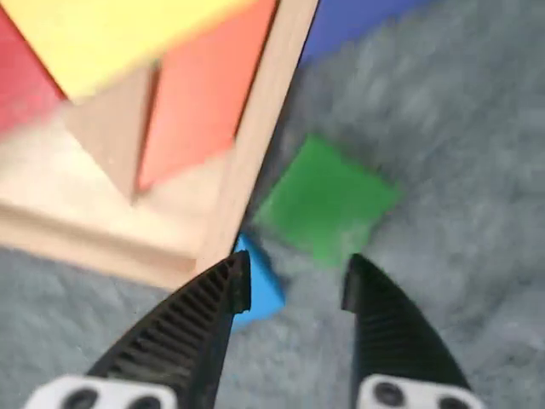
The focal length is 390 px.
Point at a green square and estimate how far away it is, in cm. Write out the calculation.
Position in the image: (324, 206)
Edges: (298, 248), (355, 162)
Size in pixels = sqrt((355 - 298)**2 + (248 - 162)**2) = 103 px
Real size ~ 4.2 cm
Depth = focal length * real size / size in pixels = 390 * 4.2 / 103 = 15.9 cm
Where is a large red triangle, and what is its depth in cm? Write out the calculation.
Position in the image: (207, 74)
Edges: (159, 78), (244, 105)
Size in pixels = sqrt((244 - 159)**2 + (105 - 78)**2) = 89 px
Real size ~ 2.7 cm
Depth = focal length * real size / size in pixels = 390 * 2.7 / 89 = 11.8 cm
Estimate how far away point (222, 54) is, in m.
0.117
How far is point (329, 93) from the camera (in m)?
0.131
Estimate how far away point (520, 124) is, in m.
0.134
